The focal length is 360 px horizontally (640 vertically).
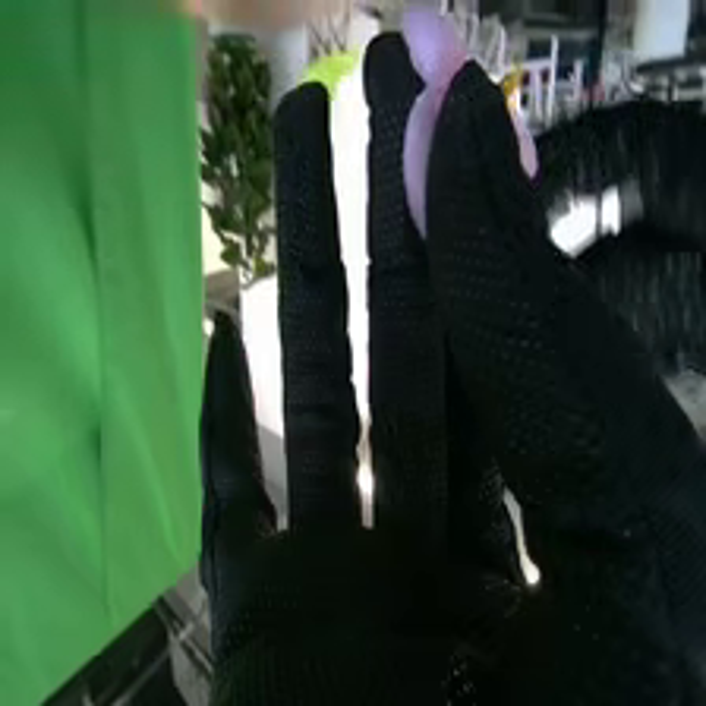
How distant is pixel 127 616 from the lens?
1.249m

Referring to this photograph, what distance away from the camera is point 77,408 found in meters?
1.076

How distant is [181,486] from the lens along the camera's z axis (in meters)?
1.298

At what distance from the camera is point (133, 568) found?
4.078 feet

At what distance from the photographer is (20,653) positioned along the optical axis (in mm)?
1069

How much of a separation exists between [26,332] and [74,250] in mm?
170

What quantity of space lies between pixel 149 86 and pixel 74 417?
2.052ft

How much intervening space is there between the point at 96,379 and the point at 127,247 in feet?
0.824

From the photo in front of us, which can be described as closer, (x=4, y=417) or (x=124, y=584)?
(x=4, y=417)

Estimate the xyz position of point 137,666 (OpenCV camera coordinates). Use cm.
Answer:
(-141.0, 114.4, 226.8)

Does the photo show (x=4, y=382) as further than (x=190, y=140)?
No

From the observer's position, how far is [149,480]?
1232 mm

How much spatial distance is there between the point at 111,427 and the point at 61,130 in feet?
1.672

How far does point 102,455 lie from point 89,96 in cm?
61.7

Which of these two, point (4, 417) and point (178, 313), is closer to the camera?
point (4, 417)

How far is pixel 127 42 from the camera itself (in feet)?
3.540

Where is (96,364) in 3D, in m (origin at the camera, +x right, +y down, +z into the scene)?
(-0.807, 0.024, 1.094)

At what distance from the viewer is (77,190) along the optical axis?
101.8 centimetres

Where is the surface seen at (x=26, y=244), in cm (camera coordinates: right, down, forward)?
(-88.6, -16.1, 94.9)

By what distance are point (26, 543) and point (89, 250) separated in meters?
0.519

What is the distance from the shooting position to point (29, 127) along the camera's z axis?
36.51 inches
